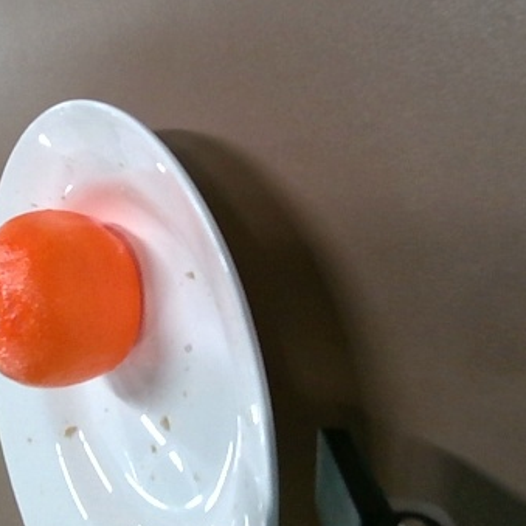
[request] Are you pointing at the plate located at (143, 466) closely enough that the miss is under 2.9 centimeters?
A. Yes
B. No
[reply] B.
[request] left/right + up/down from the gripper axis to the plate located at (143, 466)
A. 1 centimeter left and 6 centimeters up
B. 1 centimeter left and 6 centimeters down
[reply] B.
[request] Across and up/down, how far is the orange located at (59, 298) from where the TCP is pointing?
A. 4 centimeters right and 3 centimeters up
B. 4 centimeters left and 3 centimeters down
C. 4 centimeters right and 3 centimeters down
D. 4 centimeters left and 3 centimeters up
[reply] D.
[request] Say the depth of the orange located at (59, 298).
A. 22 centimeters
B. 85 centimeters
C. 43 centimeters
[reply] A.
